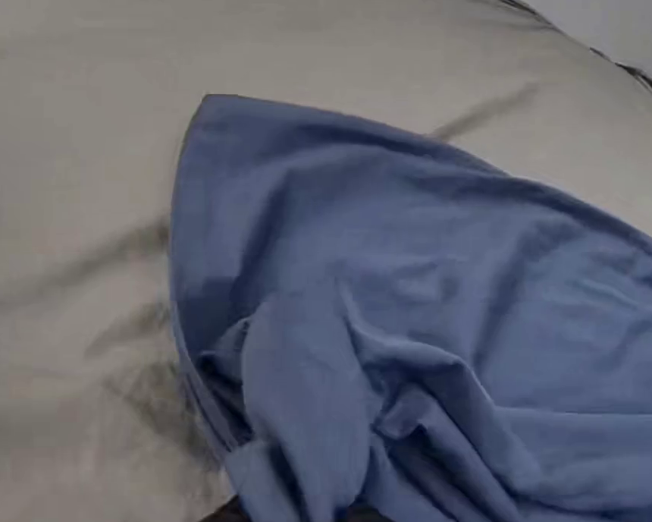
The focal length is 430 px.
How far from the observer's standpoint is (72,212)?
192 mm

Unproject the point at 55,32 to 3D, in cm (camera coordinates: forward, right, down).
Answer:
(30.8, -24.0, -21.6)

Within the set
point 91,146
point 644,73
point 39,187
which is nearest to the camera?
point 39,187

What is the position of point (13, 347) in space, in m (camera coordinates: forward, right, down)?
(0.143, -0.127, 0.033)

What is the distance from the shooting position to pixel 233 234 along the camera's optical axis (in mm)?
200

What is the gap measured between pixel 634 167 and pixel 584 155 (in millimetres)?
122

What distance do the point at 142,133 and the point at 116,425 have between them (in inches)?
7.01

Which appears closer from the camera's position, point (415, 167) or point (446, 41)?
point (415, 167)

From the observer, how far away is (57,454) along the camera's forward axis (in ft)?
0.405

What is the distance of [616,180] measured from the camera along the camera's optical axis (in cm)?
40.7

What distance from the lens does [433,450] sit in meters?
0.150

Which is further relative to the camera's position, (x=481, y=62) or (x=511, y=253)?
(x=481, y=62)

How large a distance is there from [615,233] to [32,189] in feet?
1.286

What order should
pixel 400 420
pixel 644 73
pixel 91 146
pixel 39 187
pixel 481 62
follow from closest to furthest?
pixel 400 420, pixel 39 187, pixel 91 146, pixel 481 62, pixel 644 73

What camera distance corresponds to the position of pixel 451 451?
148 millimetres

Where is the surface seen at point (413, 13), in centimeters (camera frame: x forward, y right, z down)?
(54.4, 12.6, -35.1)

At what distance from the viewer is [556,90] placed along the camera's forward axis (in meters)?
0.524

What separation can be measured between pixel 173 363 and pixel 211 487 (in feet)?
0.168

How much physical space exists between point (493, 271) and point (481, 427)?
93 millimetres

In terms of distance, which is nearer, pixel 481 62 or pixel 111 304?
pixel 111 304

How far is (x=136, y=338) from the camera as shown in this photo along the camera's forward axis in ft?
0.535

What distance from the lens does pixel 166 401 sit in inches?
5.88

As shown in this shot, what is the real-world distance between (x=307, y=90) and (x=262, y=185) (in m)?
0.134
